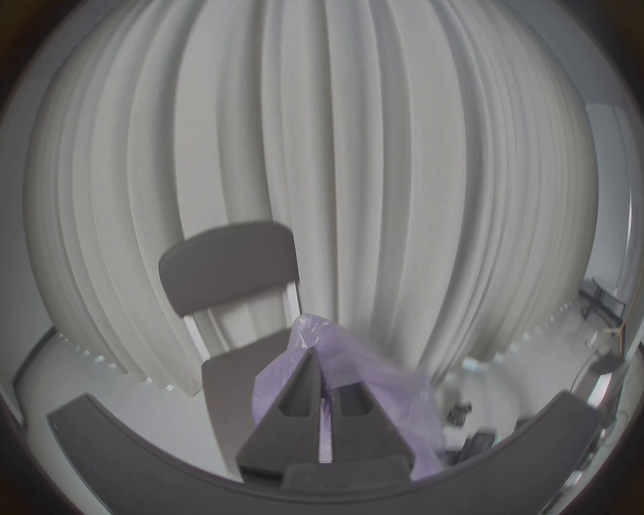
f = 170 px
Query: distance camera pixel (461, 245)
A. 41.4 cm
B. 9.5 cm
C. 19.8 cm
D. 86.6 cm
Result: A. 41.4 cm
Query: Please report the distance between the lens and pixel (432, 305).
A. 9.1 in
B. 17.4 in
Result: B. 17.4 in
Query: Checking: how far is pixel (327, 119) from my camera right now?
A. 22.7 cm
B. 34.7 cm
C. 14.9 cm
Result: B. 34.7 cm
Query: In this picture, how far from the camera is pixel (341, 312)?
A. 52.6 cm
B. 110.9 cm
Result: A. 52.6 cm
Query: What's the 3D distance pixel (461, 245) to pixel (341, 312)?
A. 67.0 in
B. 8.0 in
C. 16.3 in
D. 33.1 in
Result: C. 16.3 in
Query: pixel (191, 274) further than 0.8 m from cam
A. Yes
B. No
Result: B. No
